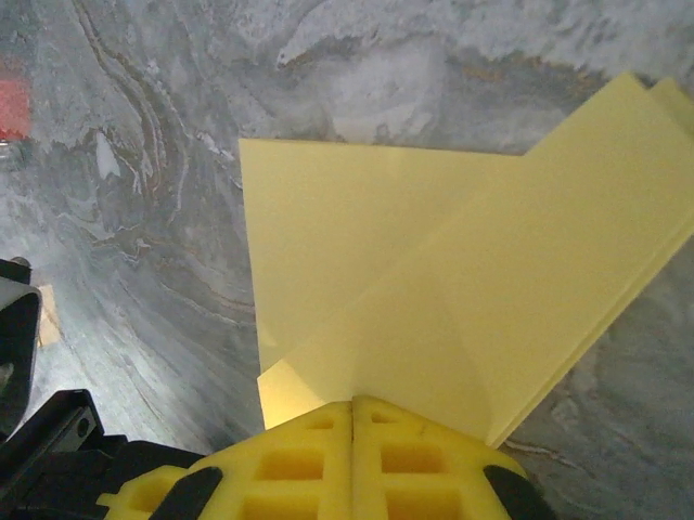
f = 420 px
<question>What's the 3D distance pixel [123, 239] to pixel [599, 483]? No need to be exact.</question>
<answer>~17 cm</answer>
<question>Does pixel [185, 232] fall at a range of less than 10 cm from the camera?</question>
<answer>no</answer>
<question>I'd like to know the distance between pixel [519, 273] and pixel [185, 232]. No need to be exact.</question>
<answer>~10 cm</answer>
